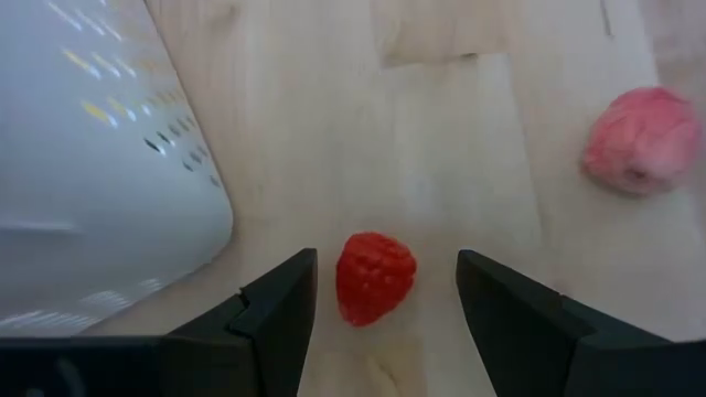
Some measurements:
How far sideways, vertically and forward or back is the red berry at x=376, y=268 from the tool tip? Use a full sentence.
For the jaws to reach the red berry at x=376, y=268, they need to travel 3 mm to the left, 12 mm down and 17 mm forward.
